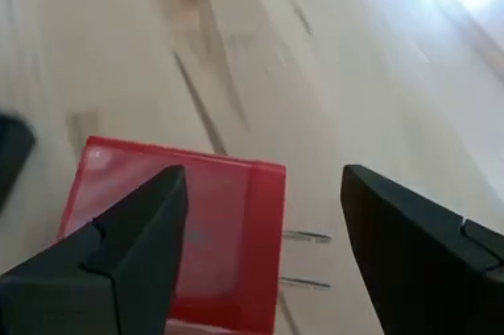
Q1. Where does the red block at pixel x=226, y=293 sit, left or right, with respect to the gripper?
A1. I'm going with left.

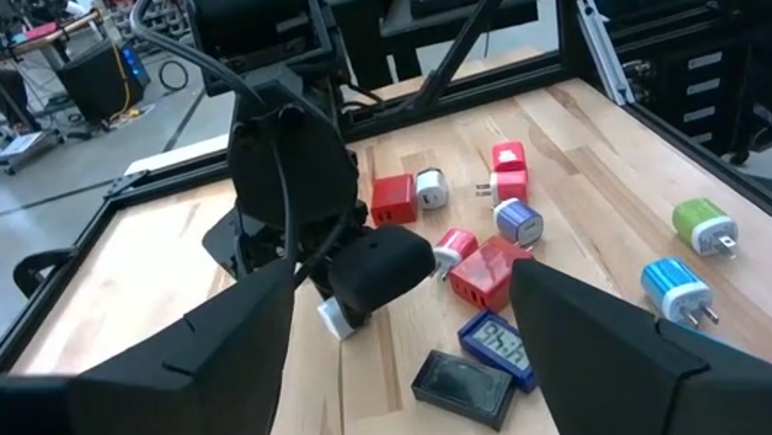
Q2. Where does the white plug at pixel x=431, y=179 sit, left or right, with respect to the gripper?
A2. I'm going with right.

